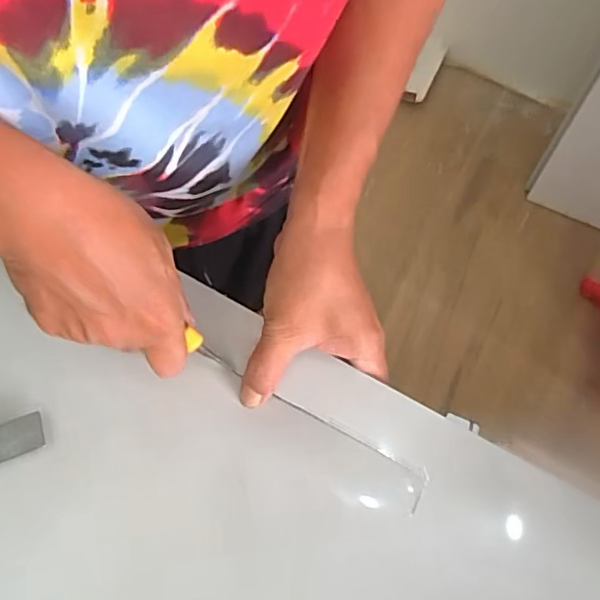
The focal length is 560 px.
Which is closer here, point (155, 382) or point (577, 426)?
point (155, 382)

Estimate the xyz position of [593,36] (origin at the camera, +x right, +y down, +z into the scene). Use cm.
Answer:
(61.0, -54.9, 118.9)

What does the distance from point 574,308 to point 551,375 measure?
18.1 centimetres

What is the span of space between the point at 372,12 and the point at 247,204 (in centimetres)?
18.7

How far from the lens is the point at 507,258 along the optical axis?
138.8 cm

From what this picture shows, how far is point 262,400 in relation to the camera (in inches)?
14.05

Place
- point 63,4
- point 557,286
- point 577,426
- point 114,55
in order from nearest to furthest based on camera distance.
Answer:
point 63,4, point 114,55, point 577,426, point 557,286

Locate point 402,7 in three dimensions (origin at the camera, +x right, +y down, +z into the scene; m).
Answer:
(0.058, -0.166, 0.323)

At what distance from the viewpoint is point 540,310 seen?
133.2 cm

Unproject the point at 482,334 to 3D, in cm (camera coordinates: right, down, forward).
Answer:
(42.7, 8.1, 132.2)

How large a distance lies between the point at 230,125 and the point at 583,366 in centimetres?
118.5

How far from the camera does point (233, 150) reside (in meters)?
0.358

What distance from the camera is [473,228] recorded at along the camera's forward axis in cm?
145.5

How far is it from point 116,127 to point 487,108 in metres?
1.535

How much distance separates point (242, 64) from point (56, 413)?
23.7 centimetres

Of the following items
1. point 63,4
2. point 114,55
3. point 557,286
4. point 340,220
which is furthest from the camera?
point 557,286

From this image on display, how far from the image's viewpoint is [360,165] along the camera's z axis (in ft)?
1.113

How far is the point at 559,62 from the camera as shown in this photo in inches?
51.31

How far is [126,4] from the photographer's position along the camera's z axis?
23.0 centimetres

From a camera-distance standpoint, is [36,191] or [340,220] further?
[340,220]

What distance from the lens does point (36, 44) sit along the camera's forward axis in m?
0.235

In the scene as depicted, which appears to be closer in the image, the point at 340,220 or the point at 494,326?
the point at 340,220

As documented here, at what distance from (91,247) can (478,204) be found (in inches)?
53.32
